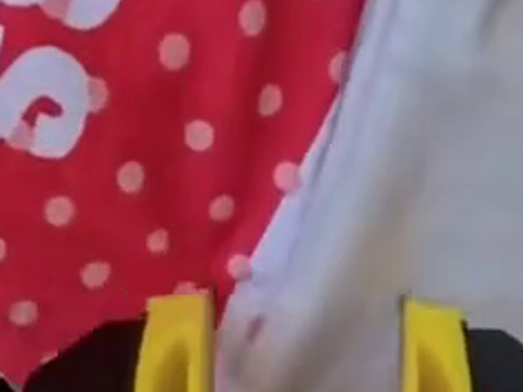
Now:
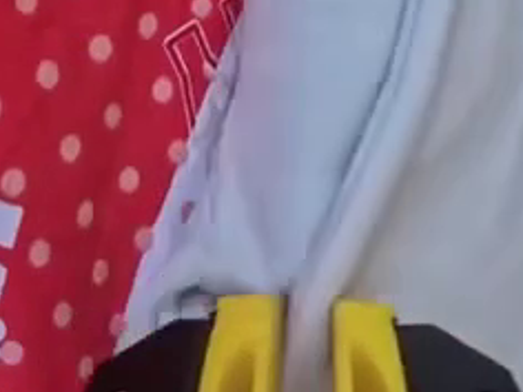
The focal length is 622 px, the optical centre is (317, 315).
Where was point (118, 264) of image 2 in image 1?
out of view
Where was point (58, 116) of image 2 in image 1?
out of view
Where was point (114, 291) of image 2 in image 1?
out of view
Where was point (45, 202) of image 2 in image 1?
out of view
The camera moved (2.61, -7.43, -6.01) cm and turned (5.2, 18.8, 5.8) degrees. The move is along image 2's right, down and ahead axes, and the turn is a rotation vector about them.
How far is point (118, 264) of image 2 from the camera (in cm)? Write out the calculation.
In image 1: out of view, so can't triangulate
Depth by eye ~ 18.3 cm
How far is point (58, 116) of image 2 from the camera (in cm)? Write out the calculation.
In image 1: out of view, so can't triangulate
Depth by eye ~ 15.1 cm
